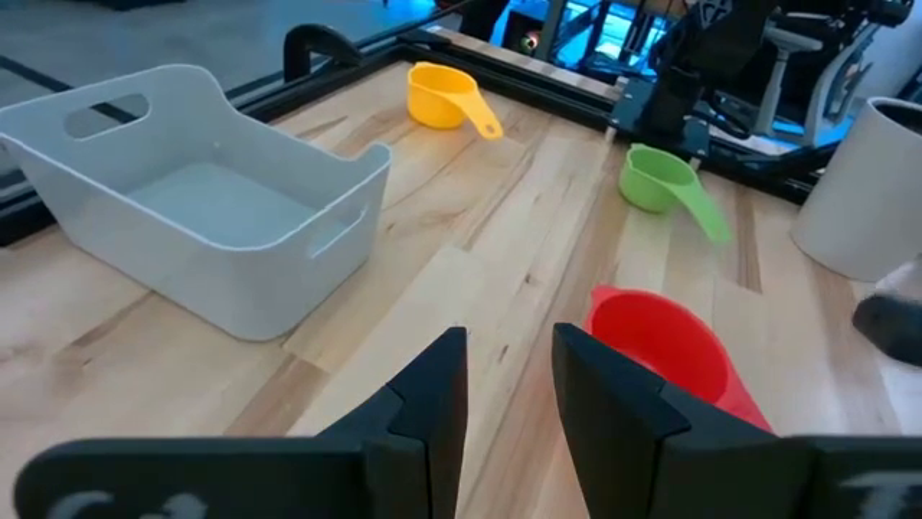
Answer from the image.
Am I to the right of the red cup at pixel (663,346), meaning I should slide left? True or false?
False
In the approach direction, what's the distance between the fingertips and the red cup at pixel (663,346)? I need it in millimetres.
170 millimetres
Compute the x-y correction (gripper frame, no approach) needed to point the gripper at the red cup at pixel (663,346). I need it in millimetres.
Right: 118 millimetres and down: 99 millimetres
